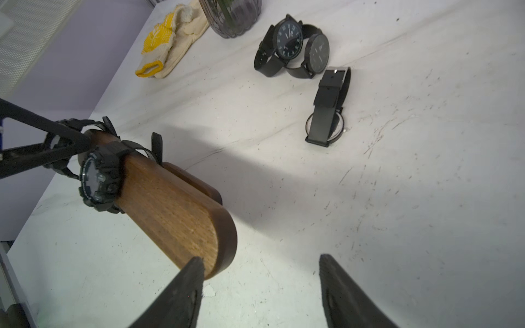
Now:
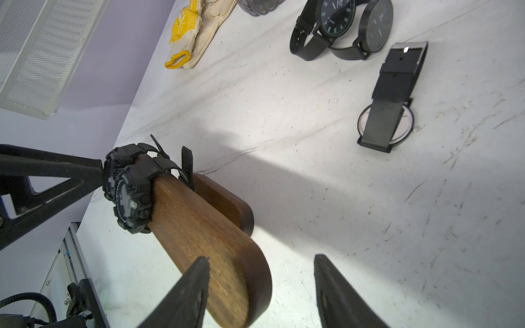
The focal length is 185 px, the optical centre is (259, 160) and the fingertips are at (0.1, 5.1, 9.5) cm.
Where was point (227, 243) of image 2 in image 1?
[201, 206]
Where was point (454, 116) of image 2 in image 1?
[370, 120]
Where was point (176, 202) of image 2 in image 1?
[152, 177]
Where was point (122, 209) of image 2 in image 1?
[88, 189]
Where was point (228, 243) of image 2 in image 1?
[201, 206]
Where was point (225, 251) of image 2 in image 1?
[199, 212]
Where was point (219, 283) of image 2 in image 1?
[192, 240]
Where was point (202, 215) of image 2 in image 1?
[177, 186]
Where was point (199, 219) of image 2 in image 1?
[175, 189]
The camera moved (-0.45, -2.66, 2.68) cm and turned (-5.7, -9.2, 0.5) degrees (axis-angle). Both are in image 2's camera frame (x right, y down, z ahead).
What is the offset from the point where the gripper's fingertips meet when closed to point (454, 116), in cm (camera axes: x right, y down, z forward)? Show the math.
Match in image 1: (370, 120)
Lens distortion: small
Without the rotation = (370, 120) rotated by (5.7, 9.2, -0.5) degrees = (419, 93)
Shift in x = 419 - 454 = -35 px
Pixels from centre = 419 - 259 = 160 px
Depth = (focal length * move right - pixels from centre * move ahead) / shift = (185 * (-0.45) - 160 * 2.68) / (-35) = (-83.25 - 428.8) / (-35) = -512.05 / (-35) = 14.6 cm
Right of the camera ~ 15.6 cm
Down from the camera ~ -3.2 cm
Offset = (right, down, depth) - fingertips = (15.6, -3.2, 14.6) - (0.1, 5.1, 9.5) = (15.5, -8.3, 5.1) cm
If I closed now, would that point be between the fingertips? no
